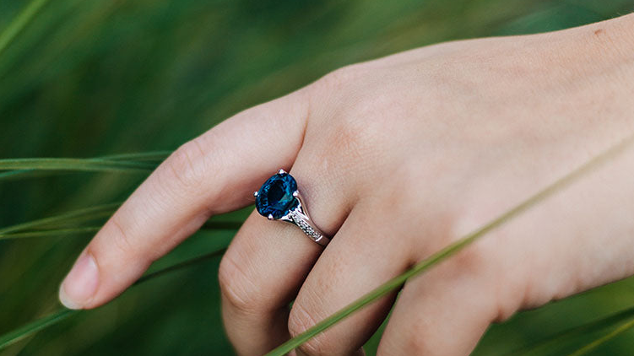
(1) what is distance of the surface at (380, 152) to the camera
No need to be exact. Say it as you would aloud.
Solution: Nine inches
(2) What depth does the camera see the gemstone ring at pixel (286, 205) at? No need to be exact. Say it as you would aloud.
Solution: Nine inches
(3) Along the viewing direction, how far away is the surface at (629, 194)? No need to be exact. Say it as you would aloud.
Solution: Nine inches
